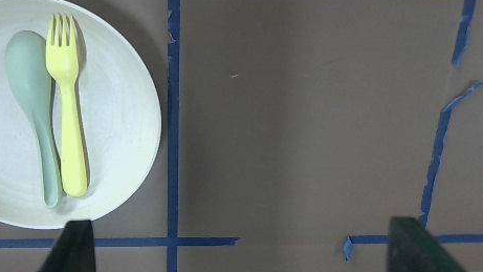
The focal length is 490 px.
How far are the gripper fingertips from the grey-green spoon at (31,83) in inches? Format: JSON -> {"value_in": 11.1}
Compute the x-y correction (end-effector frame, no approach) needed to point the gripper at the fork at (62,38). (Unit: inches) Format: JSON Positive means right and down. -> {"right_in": -5.0, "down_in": -1.9}
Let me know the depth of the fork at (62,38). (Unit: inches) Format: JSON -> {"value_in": 15.0}
